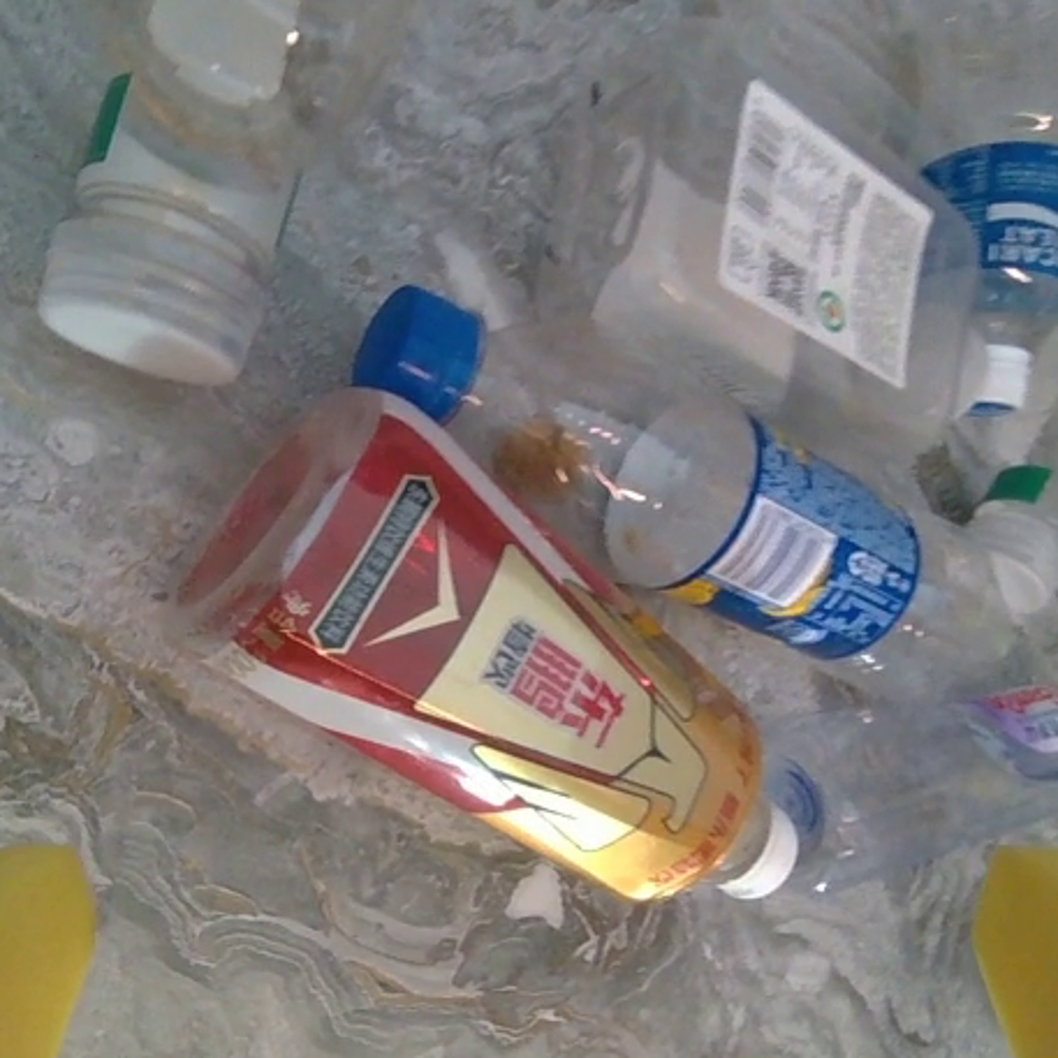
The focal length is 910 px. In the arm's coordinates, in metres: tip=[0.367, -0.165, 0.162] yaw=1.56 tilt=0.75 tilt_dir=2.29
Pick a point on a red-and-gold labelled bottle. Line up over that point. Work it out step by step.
Red-and-gold labelled bottle: at (485, 672)
Where the gripper would land: (178, 722)
Offset right in the picture ≈ 0.044 m
Offset up in the picture ≈ 0.014 m
Picture right, in the arm's axes = (cos(yaw), sin(yaw)) = (cos(1.56), sin(1.56)) = (0.011, 1.000)
Picture up, in the arm's axes = (-sin(yaw), cos(yaw)) = (-1.000, 0.011)
Move = offset right · picture right + offset up · picture up = 0.044 · (0.011, 1.000) + 0.014 · (-1.000, 0.011) = (-0.014, 0.044) m
Goal = tip + move = (0.367, -0.165) + (-0.014, 0.044) = (0.353, -0.121) m
Length of the move = √((-0.014)² + 0.044²) = 0.046 m
Lined up already (within 0.02 m)? 0.046 ≥ 0.02, so no
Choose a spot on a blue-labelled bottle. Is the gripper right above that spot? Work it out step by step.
Blue-labelled bottle: at (774, 522)
Where the gripper would land: (178, 722)
Offset right in the picture ≈ 0.134 m
Offset up in the picture ≈ 0.047 m
Picture right, in the arm's axes = (cos(yaw), sin(yaw)) = (cos(1.56), sin(1.56)) = (0.011, 1.000)
Picture up, in the arm's axes = (-sin(yaw), cos(yaw)) = (-1.000, 0.011)
Move = offset right · picture right + offset up · picture up = 0.134 · (0.011, 1.000) + 0.047 · (-1.000, 0.011) = (-0.046, 0.135) m
Goal = tip + move = (0.367, -0.165) + (-0.046, 0.135) = (0.321, -0.030) m
Length of the move = √((-0.046)² + 0.135²) = 0.143 m
Lined up (within 0.02 m)? 0.143 ≥ 0.02, so no
